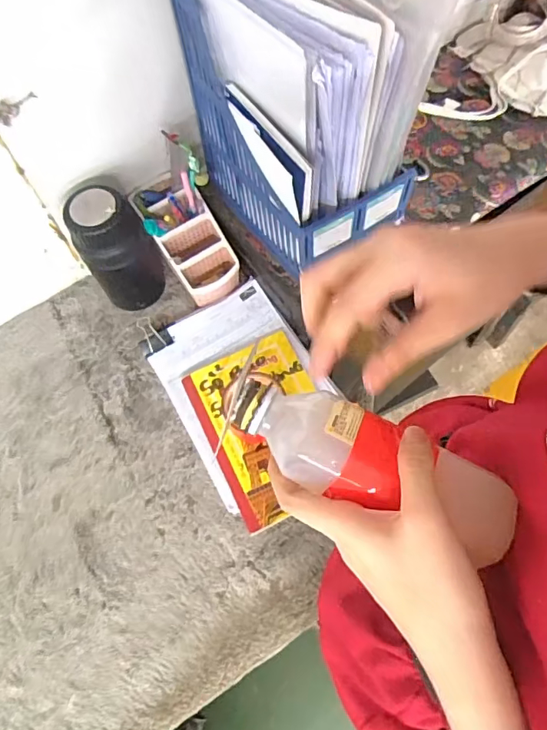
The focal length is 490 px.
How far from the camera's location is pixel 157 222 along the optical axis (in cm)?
71.4

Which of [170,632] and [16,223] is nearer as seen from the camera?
[170,632]

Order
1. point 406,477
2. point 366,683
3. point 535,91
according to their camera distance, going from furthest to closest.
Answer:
point 535,91
point 366,683
point 406,477

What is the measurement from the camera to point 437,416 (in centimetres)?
43.9

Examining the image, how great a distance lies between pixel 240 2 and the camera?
47.1cm

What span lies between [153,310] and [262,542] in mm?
402

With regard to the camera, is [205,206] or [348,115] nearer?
[348,115]

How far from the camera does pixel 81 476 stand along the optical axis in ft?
2.266

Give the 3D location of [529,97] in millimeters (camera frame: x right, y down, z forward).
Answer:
(412, -430, 784)

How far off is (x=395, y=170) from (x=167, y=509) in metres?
0.530

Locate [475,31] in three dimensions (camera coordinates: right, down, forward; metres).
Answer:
(0.356, -0.586, 0.858)

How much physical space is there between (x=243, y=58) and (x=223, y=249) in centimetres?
29.6

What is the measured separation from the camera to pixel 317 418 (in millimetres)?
280

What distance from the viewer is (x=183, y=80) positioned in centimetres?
65.5

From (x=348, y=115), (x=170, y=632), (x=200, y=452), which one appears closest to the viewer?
(x=348, y=115)

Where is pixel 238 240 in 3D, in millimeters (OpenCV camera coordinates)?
(-55, -194, 761)

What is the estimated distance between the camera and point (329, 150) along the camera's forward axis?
53.3cm

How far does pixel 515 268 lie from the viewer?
0.874 ft

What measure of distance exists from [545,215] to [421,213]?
1.524ft

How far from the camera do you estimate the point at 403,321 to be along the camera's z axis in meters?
0.257

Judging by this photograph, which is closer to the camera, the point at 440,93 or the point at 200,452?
the point at 200,452

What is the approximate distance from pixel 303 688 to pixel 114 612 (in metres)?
0.758

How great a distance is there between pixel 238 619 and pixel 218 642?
0.035m
